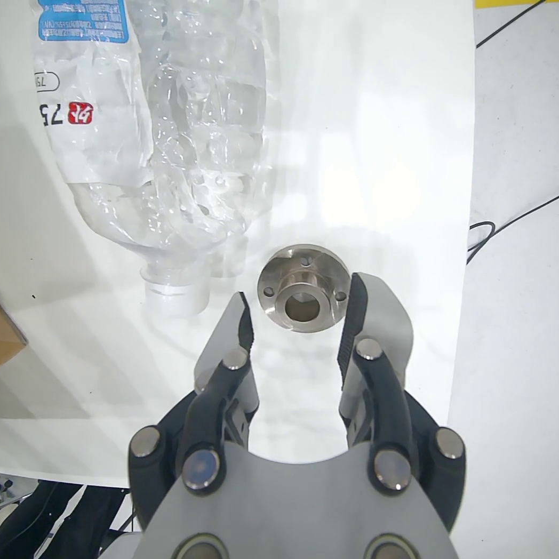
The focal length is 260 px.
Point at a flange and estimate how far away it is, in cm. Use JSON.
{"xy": [294, 275], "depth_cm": 13.9}
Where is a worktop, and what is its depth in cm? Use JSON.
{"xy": [375, 160], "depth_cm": 12.3}
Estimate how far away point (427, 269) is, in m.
0.15
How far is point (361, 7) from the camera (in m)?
0.10
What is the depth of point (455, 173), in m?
0.12
